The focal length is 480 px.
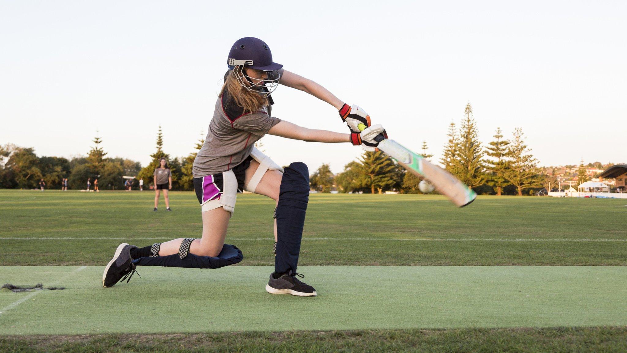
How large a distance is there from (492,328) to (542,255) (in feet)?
13.3

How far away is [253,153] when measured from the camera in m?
3.92

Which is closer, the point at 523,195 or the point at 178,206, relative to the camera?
the point at 178,206

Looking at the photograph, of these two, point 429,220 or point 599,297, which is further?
point 429,220

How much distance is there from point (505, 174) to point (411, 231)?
6832 centimetres

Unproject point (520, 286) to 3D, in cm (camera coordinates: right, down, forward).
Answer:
(174, 92, 404)

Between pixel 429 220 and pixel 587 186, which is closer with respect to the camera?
pixel 429 220

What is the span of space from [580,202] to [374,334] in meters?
33.1

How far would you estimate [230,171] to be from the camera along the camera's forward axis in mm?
3744

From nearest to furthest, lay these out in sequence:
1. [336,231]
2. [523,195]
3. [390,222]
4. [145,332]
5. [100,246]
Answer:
[145,332]
[100,246]
[336,231]
[390,222]
[523,195]

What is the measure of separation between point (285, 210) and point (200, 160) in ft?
2.55

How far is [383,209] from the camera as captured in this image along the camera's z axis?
20.6 metres

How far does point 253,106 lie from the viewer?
3.39m

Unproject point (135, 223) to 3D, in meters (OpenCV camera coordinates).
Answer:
(-4.31, 1.15, 11.64)

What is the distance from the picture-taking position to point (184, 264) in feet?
12.2

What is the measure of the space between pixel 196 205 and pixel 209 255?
19.3m

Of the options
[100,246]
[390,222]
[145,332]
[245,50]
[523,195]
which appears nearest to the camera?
[145,332]

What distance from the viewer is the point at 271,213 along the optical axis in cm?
1694

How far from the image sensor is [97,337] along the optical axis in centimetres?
256

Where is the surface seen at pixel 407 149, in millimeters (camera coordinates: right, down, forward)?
(607, -171, 3111)

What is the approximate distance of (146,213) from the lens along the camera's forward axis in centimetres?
1580

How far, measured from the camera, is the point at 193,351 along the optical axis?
7.63 feet

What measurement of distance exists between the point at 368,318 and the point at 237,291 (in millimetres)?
1256
